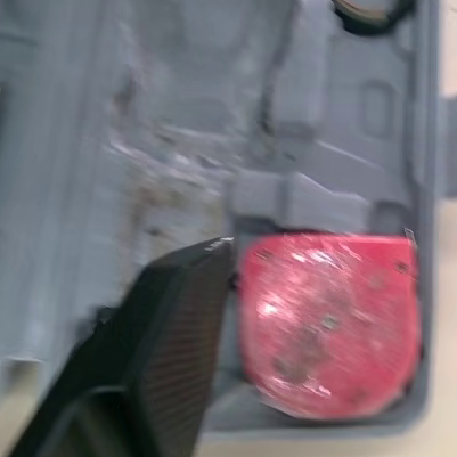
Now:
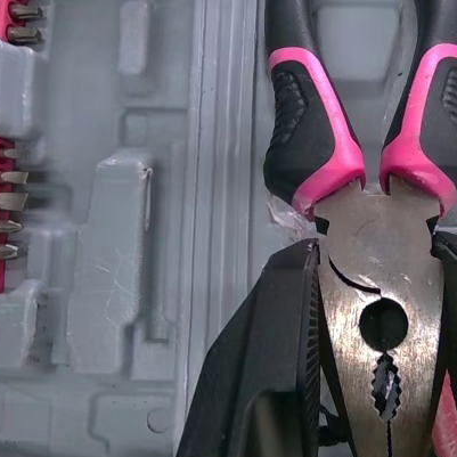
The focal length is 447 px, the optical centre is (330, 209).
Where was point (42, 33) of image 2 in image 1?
out of view
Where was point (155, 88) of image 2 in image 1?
[10, 17]
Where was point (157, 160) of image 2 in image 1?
[3, 83]
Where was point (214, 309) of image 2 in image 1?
[47, 225]
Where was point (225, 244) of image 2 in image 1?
[66, 167]
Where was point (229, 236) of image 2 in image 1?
[71, 160]
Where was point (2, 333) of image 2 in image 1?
out of view
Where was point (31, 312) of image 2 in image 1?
out of view
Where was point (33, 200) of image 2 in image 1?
out of view
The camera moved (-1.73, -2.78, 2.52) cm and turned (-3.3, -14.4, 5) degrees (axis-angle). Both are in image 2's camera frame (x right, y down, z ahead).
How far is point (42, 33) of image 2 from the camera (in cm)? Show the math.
In image 1: out of view, so can't triangulate
Estimated depth ≈ 15.1 cm
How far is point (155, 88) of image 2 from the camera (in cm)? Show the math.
In image 1: (10, 17)
Lens distortion: small
Without the rotation = (10, 17) rotated by (3.3, 14.4, -5) degrees = (138, 35)
Parallax in y = 35 − 88 = -53 px
Pixels from centre = 35 − 209 = -174 px
Depth = (focal length × move down − pixels from centre × move ahead) / parallax = (447 × (-2.78) − (-174) × 2.52) / (-53) = (-1242.66 − (-438.48)) / (-53) = -804.18 / (-53) = 15.2 cm
